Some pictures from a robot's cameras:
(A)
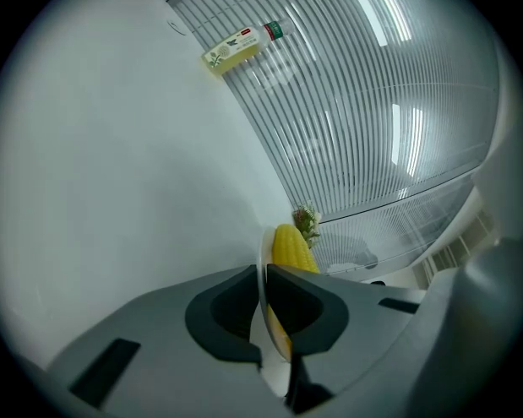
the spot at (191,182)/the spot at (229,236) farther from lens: The spot at (229,236)
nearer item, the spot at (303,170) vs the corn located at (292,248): The corn located at (292,248)
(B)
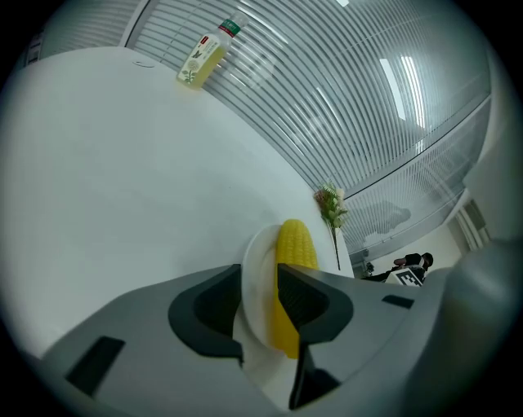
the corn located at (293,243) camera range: 5 in
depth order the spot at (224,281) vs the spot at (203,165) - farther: The spot at (203,165)
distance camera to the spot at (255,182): 8 in
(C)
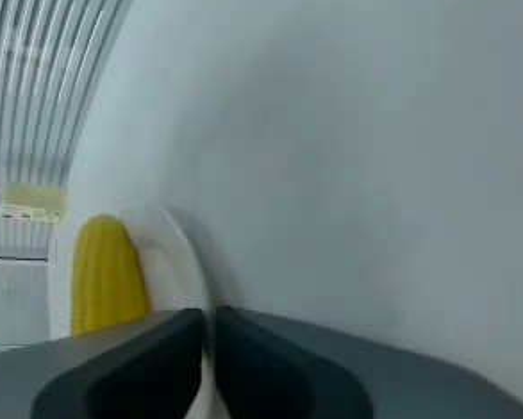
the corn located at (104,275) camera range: 5 in
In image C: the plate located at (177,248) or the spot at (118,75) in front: The plate located at (177,248)
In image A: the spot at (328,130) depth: 13 in
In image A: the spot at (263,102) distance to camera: 12 in
